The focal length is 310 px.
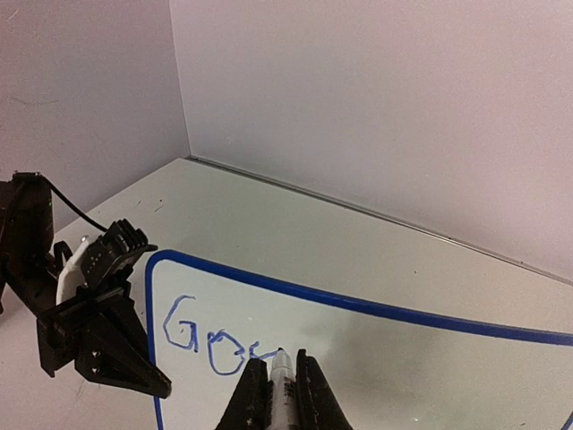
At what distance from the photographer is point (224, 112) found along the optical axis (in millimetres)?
682

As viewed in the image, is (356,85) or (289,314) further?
(356,85)

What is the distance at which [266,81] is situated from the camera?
57.4 cm

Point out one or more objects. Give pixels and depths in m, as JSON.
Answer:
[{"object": "marker", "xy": [282, 369], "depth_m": 0.087}]

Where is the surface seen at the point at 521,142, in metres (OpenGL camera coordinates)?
(0.359, 0.108, -0.353)

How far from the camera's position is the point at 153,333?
0.654 ft

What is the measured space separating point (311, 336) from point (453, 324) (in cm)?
7.6

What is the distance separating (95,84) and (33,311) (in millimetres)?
521

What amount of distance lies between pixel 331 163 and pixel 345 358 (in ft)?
1.541

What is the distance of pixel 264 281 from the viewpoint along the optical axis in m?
0.165

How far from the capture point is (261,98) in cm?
60.1

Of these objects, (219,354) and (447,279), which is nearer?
(219,354)

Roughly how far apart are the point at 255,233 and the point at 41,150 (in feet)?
1.517

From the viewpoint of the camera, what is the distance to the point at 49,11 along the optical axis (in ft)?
1.249

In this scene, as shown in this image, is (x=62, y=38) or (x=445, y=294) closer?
(x=445, y=294)

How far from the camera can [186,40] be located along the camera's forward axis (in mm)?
631

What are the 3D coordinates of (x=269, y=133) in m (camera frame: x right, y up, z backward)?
(-0.023, 0.175, -0.637)

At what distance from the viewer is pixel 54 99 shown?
1.529 feet
